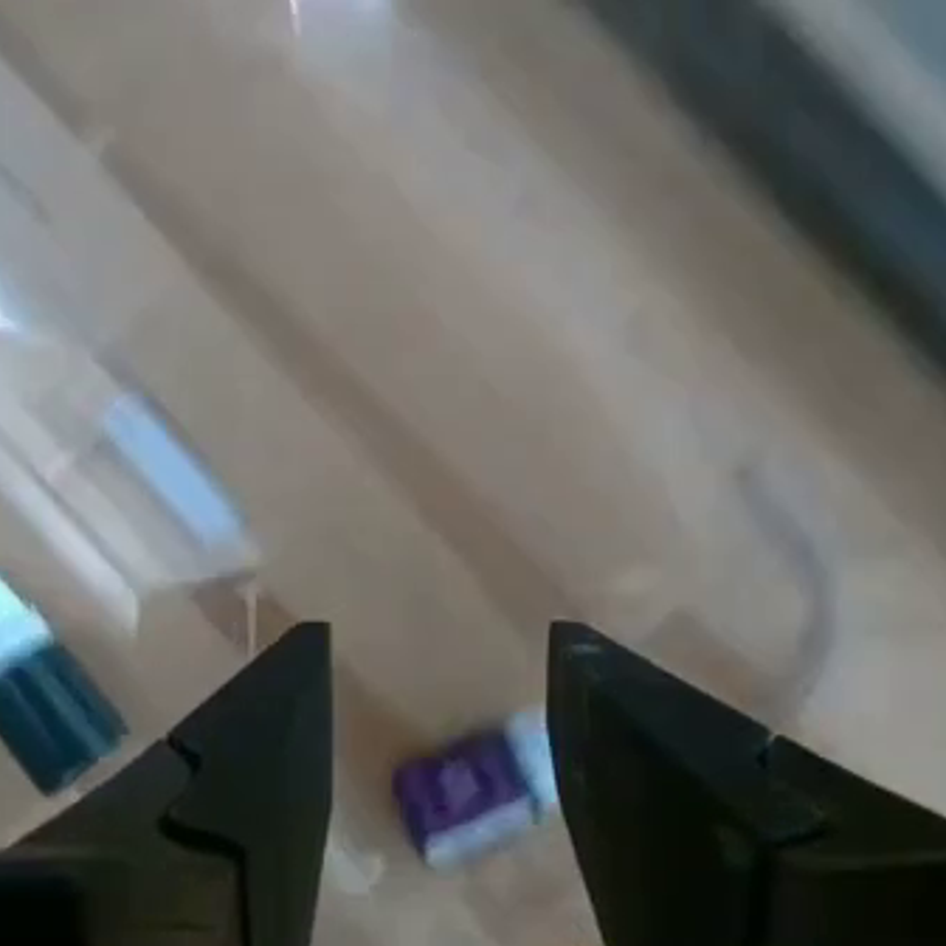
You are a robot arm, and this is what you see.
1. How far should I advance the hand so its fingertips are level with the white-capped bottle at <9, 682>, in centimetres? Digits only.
4.1
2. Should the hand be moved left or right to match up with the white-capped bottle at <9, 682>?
left
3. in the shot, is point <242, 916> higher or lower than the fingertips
lower
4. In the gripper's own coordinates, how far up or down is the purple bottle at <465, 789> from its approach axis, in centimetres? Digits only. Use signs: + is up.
-5.5
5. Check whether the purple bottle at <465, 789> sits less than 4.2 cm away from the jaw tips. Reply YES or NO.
NO
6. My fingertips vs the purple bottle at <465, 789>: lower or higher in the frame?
higher
